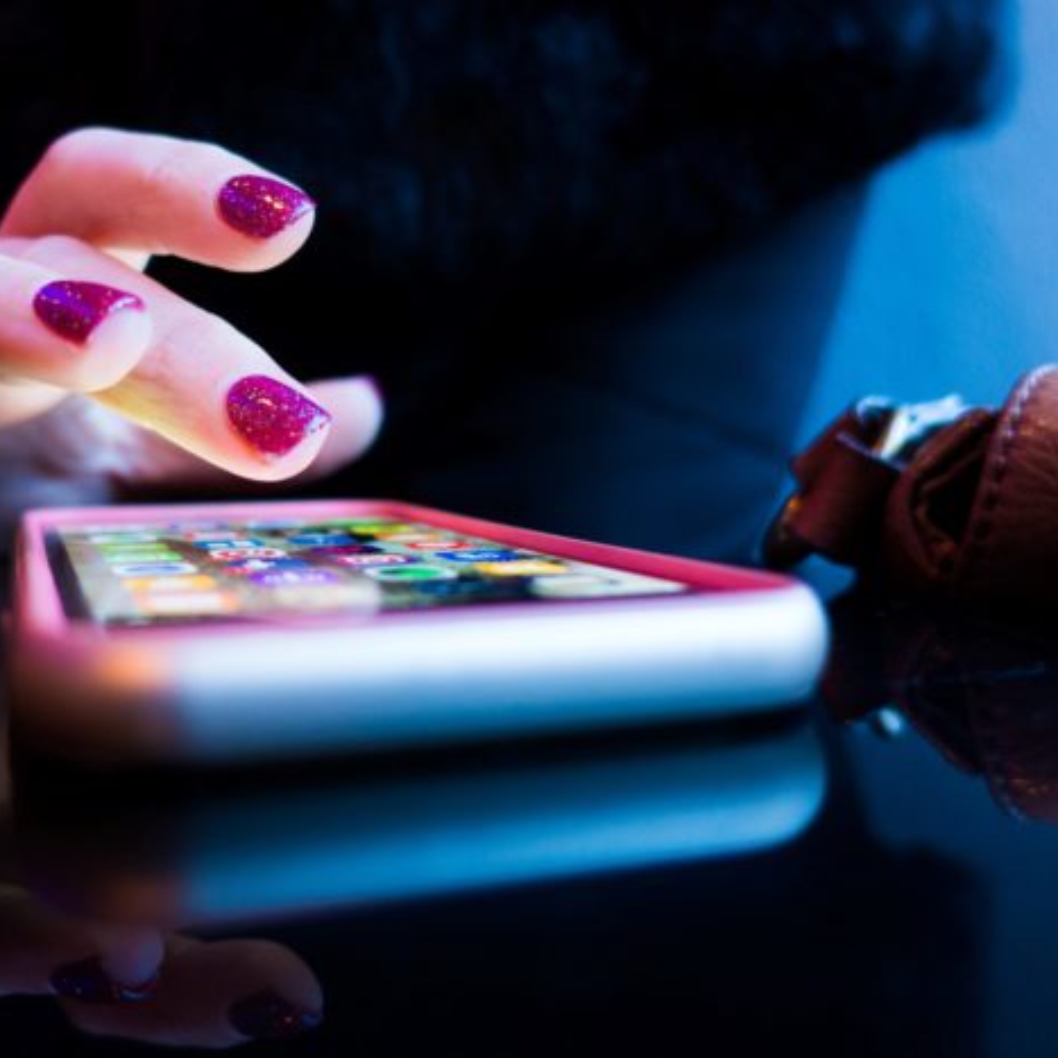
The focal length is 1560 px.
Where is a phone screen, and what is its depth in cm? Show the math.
Position in the image: (309, 572)
Opposite edges: (55, 567), (694, 590)
Span in pixels = √((694 - 55)² + (590 - 567)²) = 639 px
True span ≈ 6.5 cm
Distance from the camera = focal length × true span / span in pixels = 1560 × 6.5 / 639 = 15.9 cm
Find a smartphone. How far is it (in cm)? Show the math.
Position in the image: (370, 630)
Opposite edges: (10, 630), (818, 637)
Span in pixels = √((818 - 10)² + (637 - 630)²) = 808 px
True span ≈ 6.6 cm
Distance from the camera = focal length × true span / span in pixels = 1560 × 6.6 / 808 = 12.7 cm
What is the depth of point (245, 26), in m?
0.280
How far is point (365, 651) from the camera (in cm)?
11.9
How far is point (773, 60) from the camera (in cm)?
28.1
